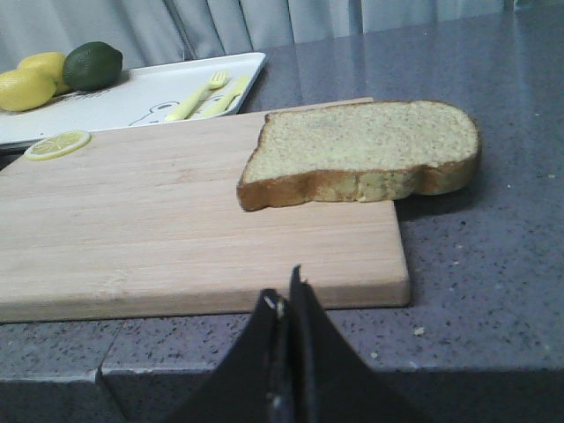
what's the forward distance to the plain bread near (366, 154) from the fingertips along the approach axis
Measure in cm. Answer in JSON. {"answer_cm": 15.8}
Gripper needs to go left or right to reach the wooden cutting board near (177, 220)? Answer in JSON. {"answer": "left"}
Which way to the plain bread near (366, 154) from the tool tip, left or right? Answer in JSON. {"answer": "right"}
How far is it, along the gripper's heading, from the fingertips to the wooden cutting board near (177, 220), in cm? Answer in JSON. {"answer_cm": 14.6}
